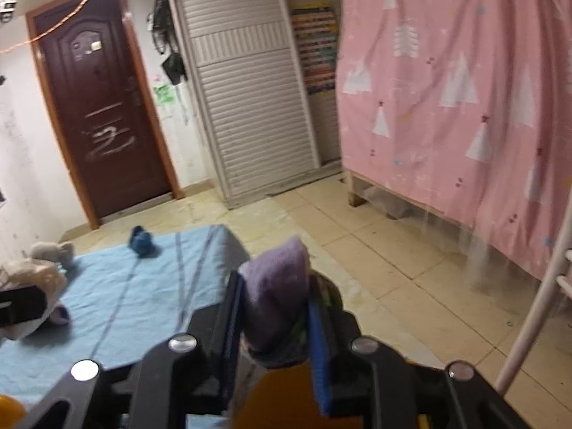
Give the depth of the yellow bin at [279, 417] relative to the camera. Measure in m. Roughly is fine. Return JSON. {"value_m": 0.33}
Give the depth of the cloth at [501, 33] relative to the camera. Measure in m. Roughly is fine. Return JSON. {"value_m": 0.75}
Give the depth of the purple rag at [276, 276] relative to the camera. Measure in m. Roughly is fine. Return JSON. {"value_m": 0.11}
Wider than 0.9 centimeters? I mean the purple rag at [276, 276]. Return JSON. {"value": true}
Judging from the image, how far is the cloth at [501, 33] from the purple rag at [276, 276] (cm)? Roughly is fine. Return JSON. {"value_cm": 118}
